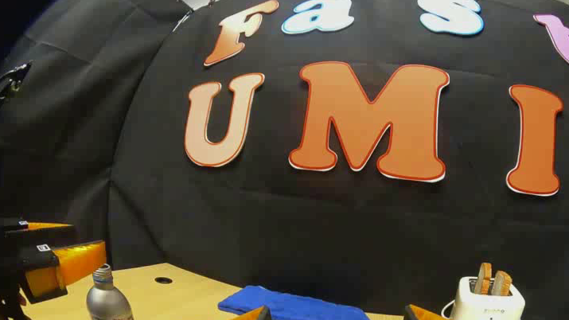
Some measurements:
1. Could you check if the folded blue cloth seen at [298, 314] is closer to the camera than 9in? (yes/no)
No.
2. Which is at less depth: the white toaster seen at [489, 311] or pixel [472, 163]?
The white toaster seen at [489, 311].
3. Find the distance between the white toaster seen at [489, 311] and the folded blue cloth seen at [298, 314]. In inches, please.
About 16.0in.
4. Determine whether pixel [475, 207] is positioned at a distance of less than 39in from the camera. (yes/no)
Yes.
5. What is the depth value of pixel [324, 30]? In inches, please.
About 27.6in.
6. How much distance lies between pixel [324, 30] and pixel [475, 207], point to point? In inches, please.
About 27.8in.
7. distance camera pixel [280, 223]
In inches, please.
About 25.4in.
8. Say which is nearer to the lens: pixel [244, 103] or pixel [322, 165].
Pixel [322, 165].
